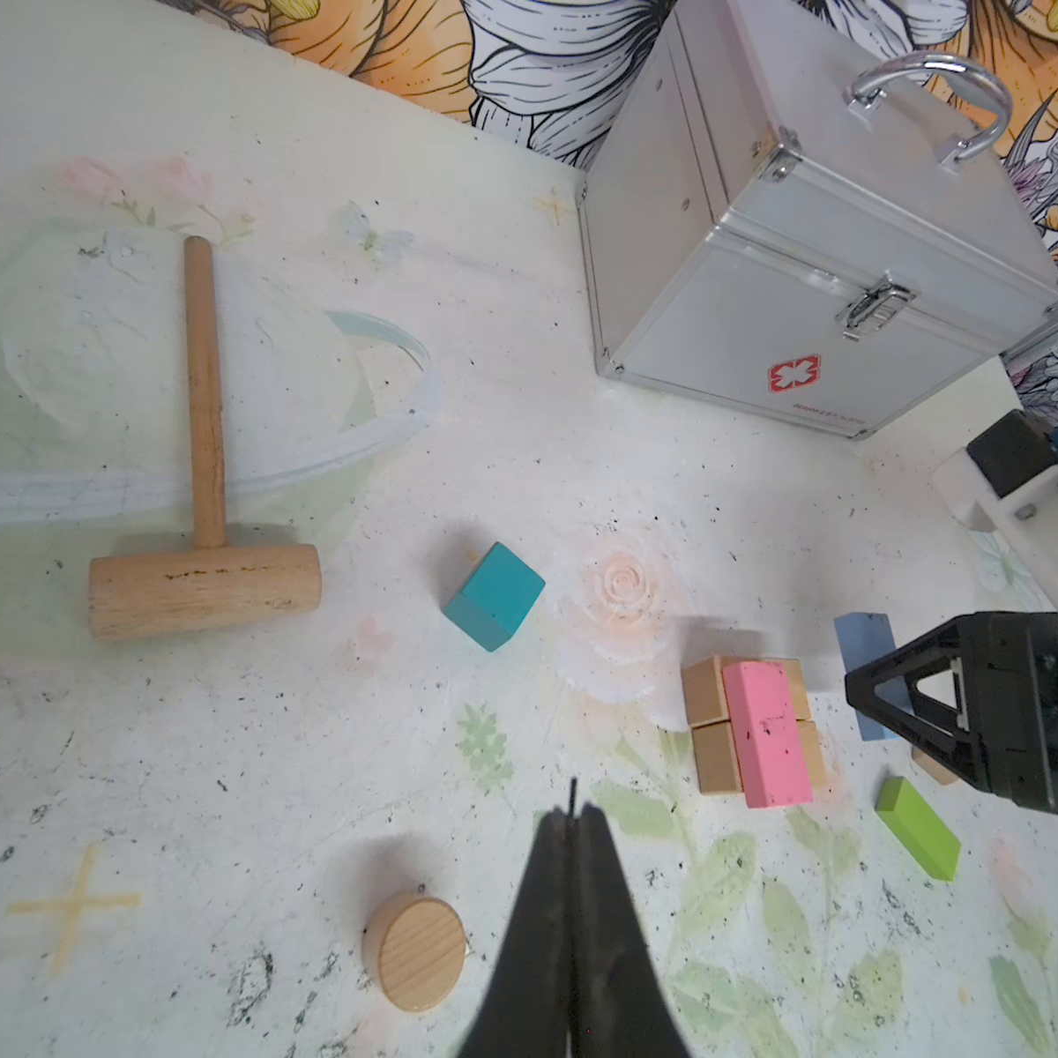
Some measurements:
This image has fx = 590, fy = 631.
A tight bounding box around the pink painted wooden brick @ (767, 732) must grow to also include the teal wooden cube @ (493, 595). Which side edge has to be pushed outward, the left or right one?
A: right
B: left
B
Moving the center of a region of interest from the pink painted wooden brick @ (767, 732) over to the teal wooden cube @ (493, 595), is the horizontal move to the right or left?
A: right
B: left
B
